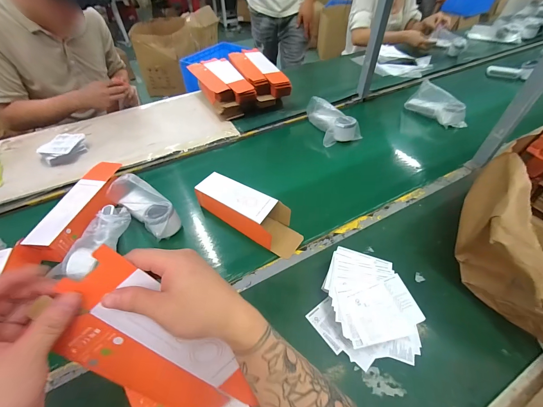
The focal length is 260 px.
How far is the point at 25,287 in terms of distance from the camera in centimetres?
23.5

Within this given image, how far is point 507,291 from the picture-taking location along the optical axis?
0.393 meters

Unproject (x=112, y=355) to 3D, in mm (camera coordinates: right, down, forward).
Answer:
(-162, 155, 267)

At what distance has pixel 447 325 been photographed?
415 mm

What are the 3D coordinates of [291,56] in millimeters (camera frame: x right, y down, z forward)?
(119, -856, 1526)

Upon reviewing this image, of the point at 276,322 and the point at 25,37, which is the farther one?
the point at 25,37

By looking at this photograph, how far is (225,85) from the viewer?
0.798 m

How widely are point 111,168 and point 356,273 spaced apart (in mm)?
608

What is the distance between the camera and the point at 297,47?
1494 mm

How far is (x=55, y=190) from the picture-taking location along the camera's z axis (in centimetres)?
64.1

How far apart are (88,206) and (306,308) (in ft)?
1.560

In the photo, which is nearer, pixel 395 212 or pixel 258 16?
pixel 395 212

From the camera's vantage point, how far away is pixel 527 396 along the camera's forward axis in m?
0.358

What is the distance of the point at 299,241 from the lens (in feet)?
1.689

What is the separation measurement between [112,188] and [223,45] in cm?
198.3

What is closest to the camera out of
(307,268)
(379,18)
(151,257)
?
(151,257)

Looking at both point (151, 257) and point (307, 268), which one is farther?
point (307, 268)

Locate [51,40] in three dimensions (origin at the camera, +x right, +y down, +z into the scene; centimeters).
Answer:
(-69.2, -51.2, 82.3)

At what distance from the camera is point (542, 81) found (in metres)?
0.509

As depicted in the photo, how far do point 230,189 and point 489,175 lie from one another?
0.452m

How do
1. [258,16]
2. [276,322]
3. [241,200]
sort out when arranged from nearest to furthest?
[276,322] < [241,200] < [258,16]

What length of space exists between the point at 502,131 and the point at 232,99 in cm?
69.0

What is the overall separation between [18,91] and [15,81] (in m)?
0.031
